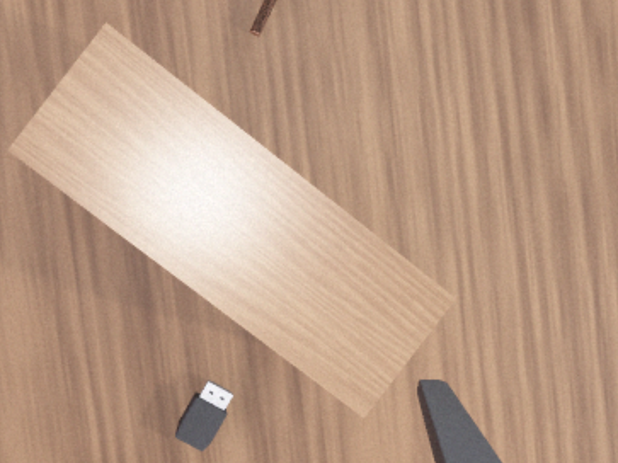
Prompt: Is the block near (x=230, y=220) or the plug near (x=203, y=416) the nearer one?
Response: The block.

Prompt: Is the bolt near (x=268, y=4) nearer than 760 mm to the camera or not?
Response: Yes.

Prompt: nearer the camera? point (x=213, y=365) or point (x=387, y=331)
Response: Point (x=387, y=331).

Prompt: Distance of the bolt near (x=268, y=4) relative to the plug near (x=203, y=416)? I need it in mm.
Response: Approx. 201 mm.

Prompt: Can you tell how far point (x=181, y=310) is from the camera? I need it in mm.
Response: Approx. 345 mm.

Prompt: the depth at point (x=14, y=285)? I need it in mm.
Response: Approx. 330 mm.

